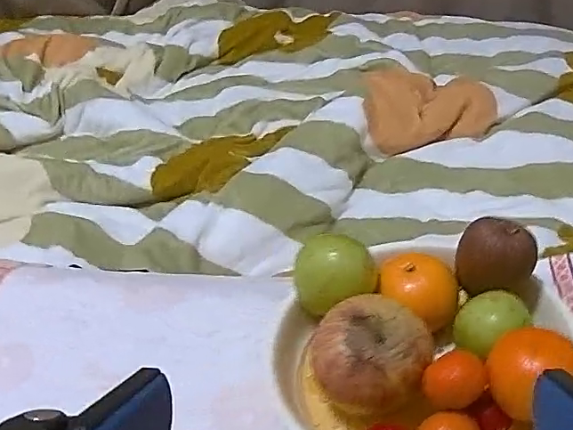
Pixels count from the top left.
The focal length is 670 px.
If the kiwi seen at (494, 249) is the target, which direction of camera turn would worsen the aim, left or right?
Left.

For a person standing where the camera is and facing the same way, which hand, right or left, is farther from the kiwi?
Left.

